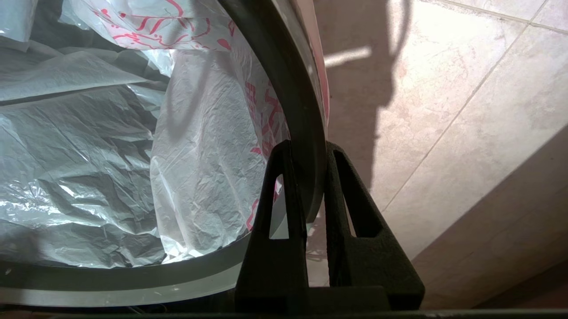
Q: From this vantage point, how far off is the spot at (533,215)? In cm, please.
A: 59.5 cm
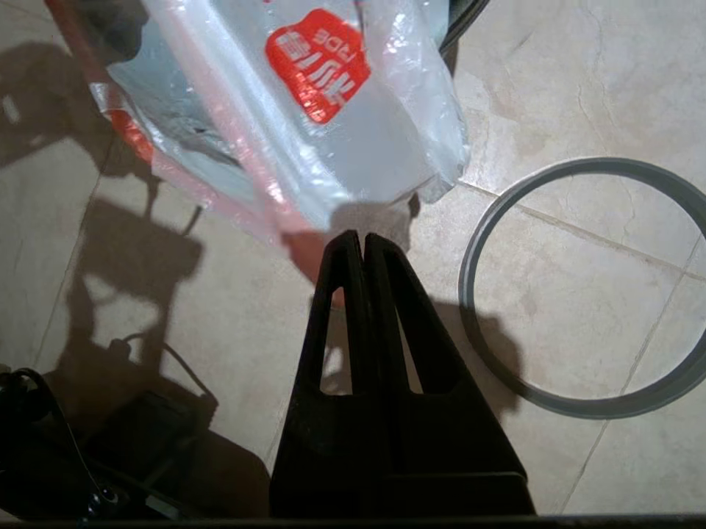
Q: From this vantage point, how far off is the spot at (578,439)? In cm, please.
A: 49.5 cm
